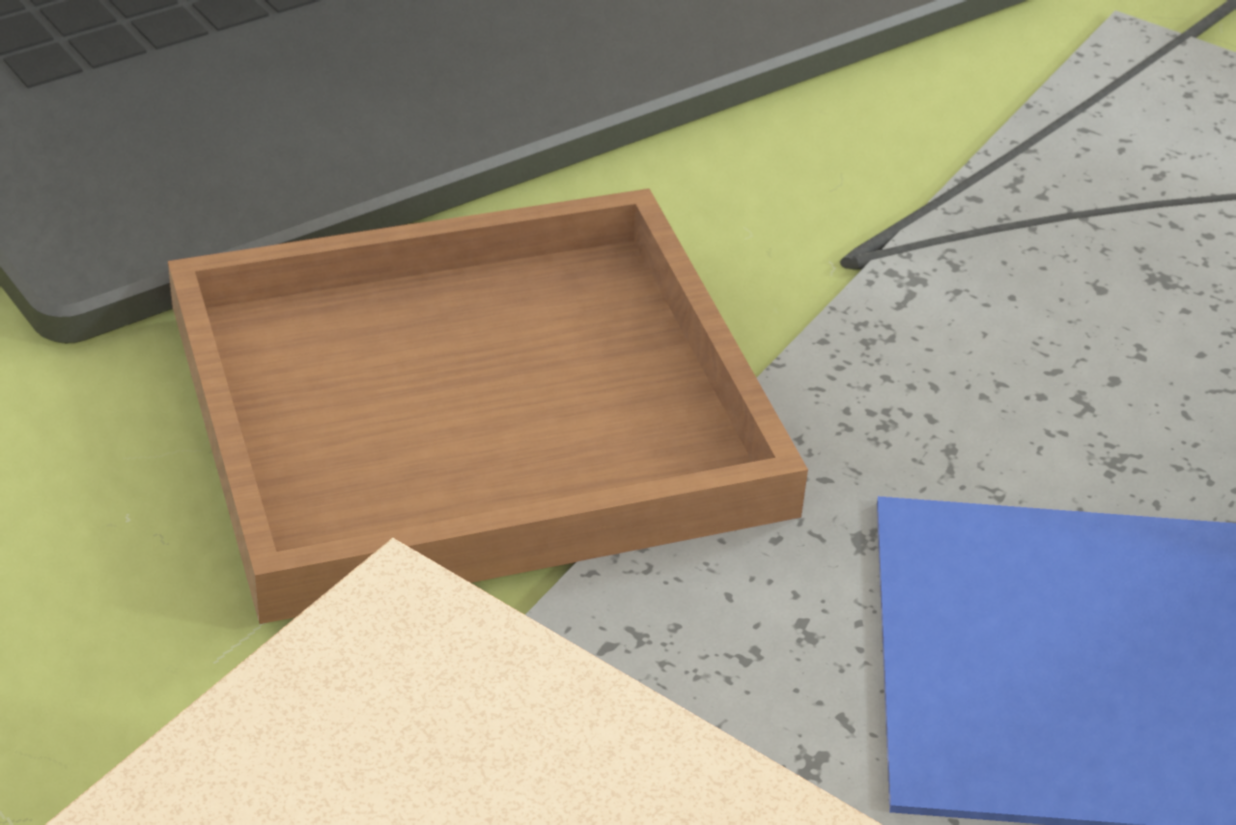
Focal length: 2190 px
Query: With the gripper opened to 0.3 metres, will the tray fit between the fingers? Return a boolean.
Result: true
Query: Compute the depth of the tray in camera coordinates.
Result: Approximately 0.513 metres.
